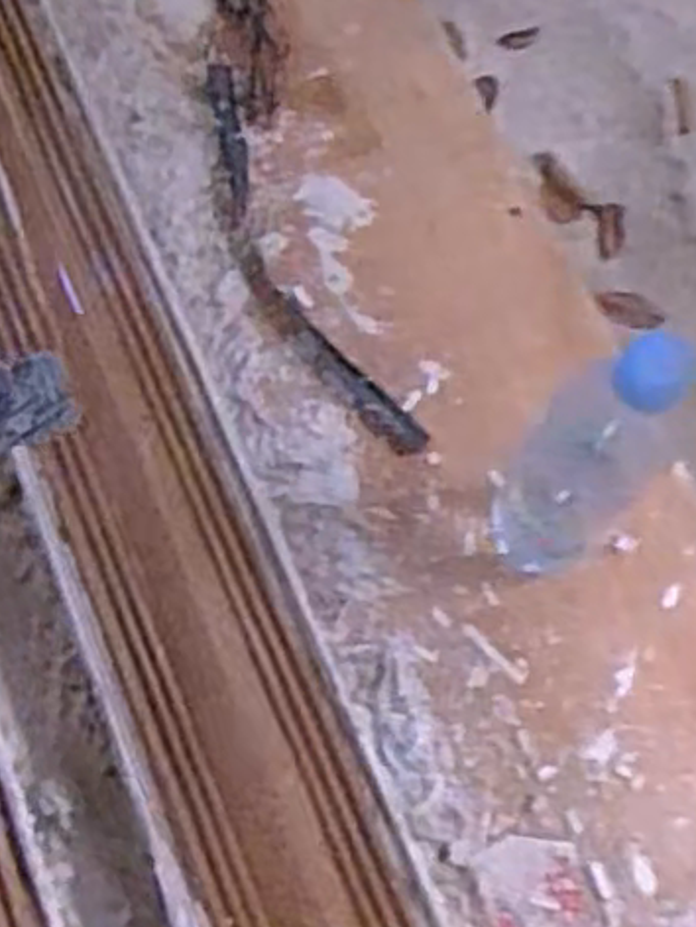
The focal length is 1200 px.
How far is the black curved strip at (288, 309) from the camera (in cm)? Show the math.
Edge pixels: (206, 66), (412, 454)
Actual size ≈ 30.3 cm
Size in pixels = √((412 - 206)² + (454 - 66)²) = 439 px
Depth = focal length × actual size / size in pixels = 1200 × 30.3 / 439 = 82.8 cm
